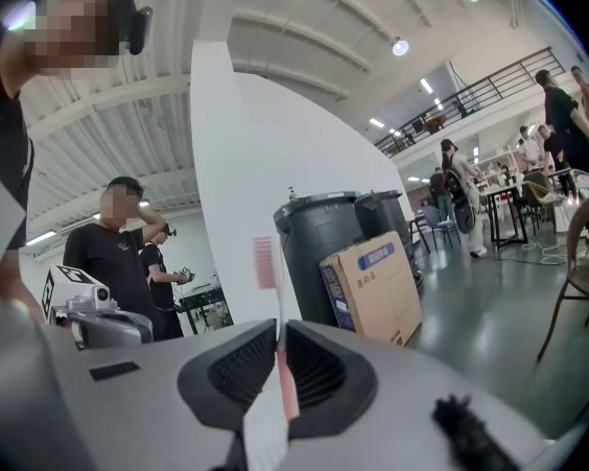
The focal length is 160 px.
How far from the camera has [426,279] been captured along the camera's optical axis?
1.53m

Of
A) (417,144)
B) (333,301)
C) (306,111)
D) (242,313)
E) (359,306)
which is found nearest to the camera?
(242,313)

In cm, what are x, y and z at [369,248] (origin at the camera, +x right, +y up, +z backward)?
(40.0, -6.5, -80.5)

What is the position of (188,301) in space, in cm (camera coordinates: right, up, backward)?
(-110.1, -68.7, -136.5)

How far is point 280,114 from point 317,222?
5.511ft

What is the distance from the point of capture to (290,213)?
2.963ft

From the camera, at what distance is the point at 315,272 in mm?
843

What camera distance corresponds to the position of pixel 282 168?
1485 millimetres

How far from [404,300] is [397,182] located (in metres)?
3.13

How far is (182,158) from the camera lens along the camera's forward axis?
2030 millimetres

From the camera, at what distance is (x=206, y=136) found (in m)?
0.50

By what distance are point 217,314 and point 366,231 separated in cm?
222.5

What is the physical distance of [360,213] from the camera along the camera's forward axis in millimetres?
1400

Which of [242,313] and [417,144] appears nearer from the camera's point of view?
[242,313]

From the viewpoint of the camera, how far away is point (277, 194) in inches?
54.38

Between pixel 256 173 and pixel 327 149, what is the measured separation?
1.76m

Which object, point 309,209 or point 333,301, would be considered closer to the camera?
point 333,301

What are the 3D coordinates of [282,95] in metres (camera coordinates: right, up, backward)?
(-0.143, 2.042, -1.869)

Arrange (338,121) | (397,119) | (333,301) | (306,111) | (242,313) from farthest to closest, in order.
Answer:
(397,119), (338,121), (306,111), (333,301), (242,313)

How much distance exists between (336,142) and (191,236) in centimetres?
356.6

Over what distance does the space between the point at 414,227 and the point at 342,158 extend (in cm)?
231.5

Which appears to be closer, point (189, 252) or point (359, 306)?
point (359, 306)

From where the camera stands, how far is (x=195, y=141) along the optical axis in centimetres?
47.6
